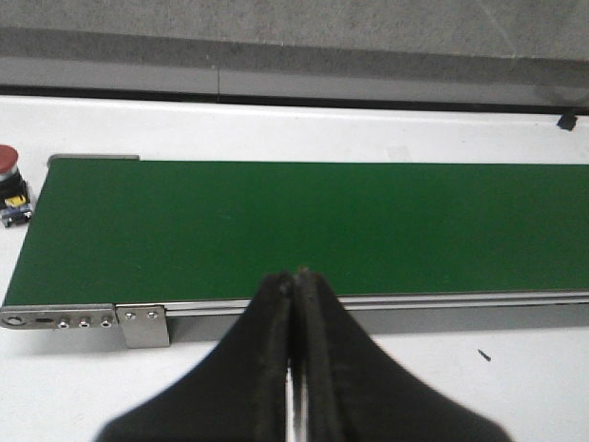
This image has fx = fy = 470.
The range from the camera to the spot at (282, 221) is 16.0 inches.
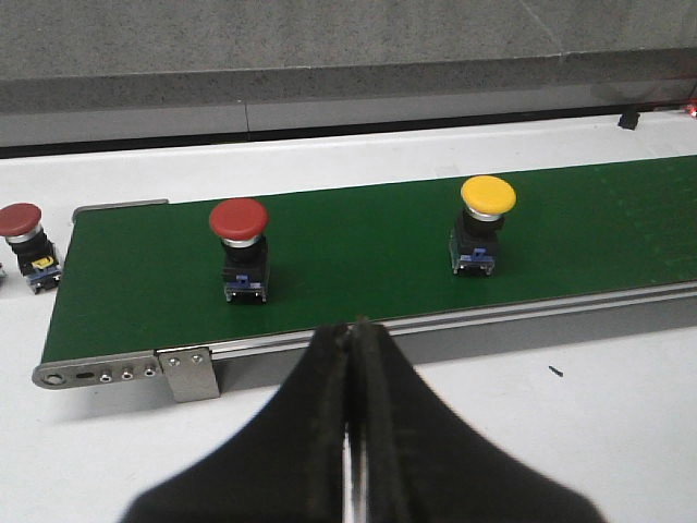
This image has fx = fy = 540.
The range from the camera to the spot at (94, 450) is 15.4 inches.
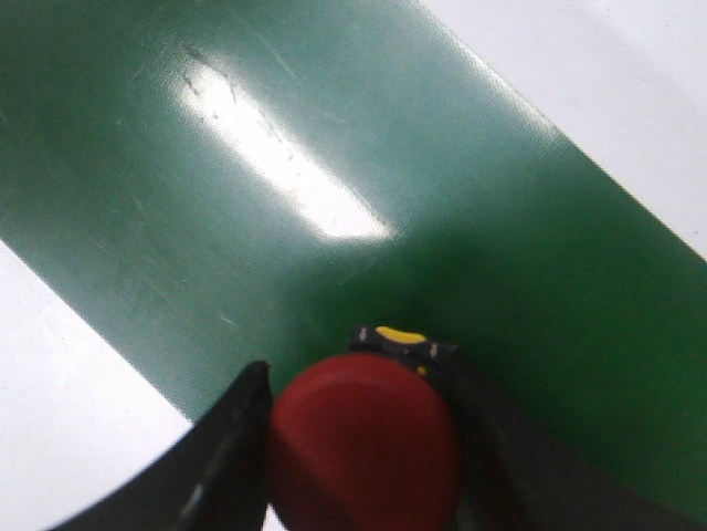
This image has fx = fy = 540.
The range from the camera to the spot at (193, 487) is 2.8 inches.
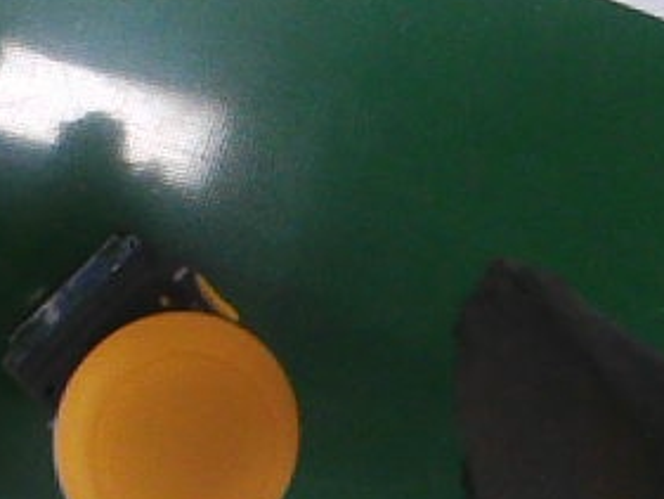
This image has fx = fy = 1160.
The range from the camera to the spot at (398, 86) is 10.4 inches.
